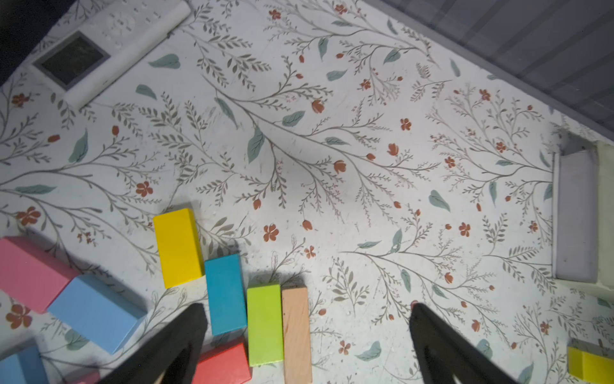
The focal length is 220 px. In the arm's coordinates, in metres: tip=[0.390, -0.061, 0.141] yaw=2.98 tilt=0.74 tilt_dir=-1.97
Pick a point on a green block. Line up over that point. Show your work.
Green block: pixel (264, 324)
Spot straight below the gripper: (280, 277)
Gap right in the image: about -0.014 m
Gap up in the image: about -0.036 m
Image right, in the arm's axes = (cos(yaw), sin(yaw)) = (cos(2.98), sin(2.98)) = (-0.987, 0.161)
Image up, in the arm's axes = (-sin(yaw), cos(yaw)) = (-0.161, -0.987)
Move = gap right * image right + gap up * image up = -0.014 * (-0.987, 0.161) + (-0.036) * (-0.161, -0.987) = (0.020, 0.033) m
New position = tip + move = (0.390, -0.061) + (0.020, 0.033) = (0.410, -0.028) m
Distance to move = sqrt(0.020^2 + 0.033^2) = 0.039 m
Lined up before moving (within 0.02 m)? 0.039 >= 0.02, so no
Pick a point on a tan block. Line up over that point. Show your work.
Tan block: pixel (295, 334)
Spot straight below the gripper: (280, 277)
Gap right in the image: about 0.014 m
Gap up in the image: about -0.045 m
Image right, in the arm's axes = (cos(yaw), sin(yaw)) = (cos(2.98), sin(2.98)) = (-0.987, 0.161)
Image up, in the arm's axes = (-sin(yaw), cos(yaw)) = (-0.161, -0.987)
Move = gap right * image right + gap up * image up = 0.014 * (-0.987, 0.161) + (-0.045) * (-0.161, -0.987) = (-0.007, 0.047) m
New position = tip + move = (0.390, -0.061) + (-0.007, 0.047) = (0.383, -0.014) m
Distance to move = sqrt((-0.007)^2 + 0.047^2) = 0.048 m
Lined up before moving (within 0.02 m)? 0.048 >= 0.02, so no
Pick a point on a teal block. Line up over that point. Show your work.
Teal block: pixel (226, 294)
Spot straight below the gripper: (280, 277)
Gap right in the image: about -0.049 m
Gap up in the image: about -0.011 m
Image right, in the arm's axes = (cos(yaw), sin(yaw)) = (cos(2.98), sin(2.98)) = (-0.987, 0.161)
Image up, in the arm's axes = (-sin(yaw), cos(yaw)) = (-0.161, -0.987)
Move = gap right * image right + gap up * image up = -0.049 * (-0.987, 0.161) + (-0.011) * (-0.161, -0.987) = (0.050, 0.003) m
New position = tip + move = (0.390, -0.061) + (0.050, 0.003) = (0.440, -0.058) m
Distance to move = sqrt(0.050^2 + 0.003^2) = 0.050 m
Lined up before moving (within 0.02 m)? 0.050 >= 0.02, so no
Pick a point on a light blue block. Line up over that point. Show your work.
Light blue block: pixel (97, 315)
Spot straight below the gripper: (280, 277)
Gap right in the image: about -0.146 m
Gap up in the image: about -0.022 m
Image right, in the arm's axes = (cos(yaw), sin(yaw)) = (cos(2.98), sin(2.98)) = (-0.987, 0.161)
Image up, in the arm's axes = (-sin(yaw), cos(yaw)) = (-0.161, -0.987)
Move = gap right * image right + gap up * image up = -0.146 * (-0.987, 0.161) + (-0.022) * (-0.161, -0.987) = (0.148, -0.002) m
New position = tip + move = (0.390, -0.061) + (0.148, -0.002) = (0.538, -0.063) m
Distance to move = sqrt(0.148^2 + (-0.002)^2) = 0.148 m
Lined up before moving (within 0.02 m)? 0.148 >= 0.02, so no
